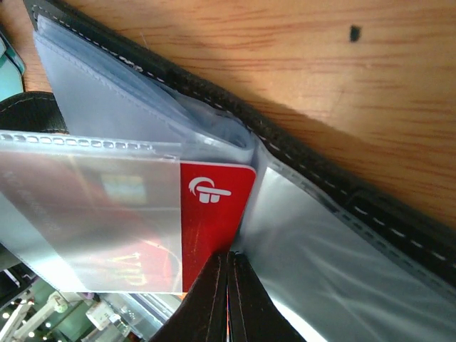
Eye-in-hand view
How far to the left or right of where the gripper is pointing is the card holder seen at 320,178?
1.7 cm right

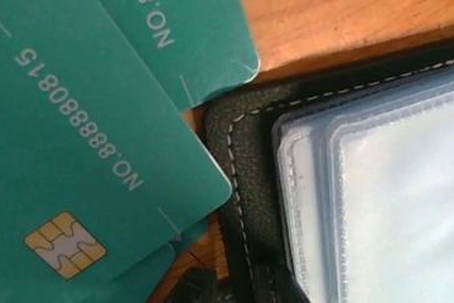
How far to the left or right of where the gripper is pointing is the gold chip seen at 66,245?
2.7 cm left

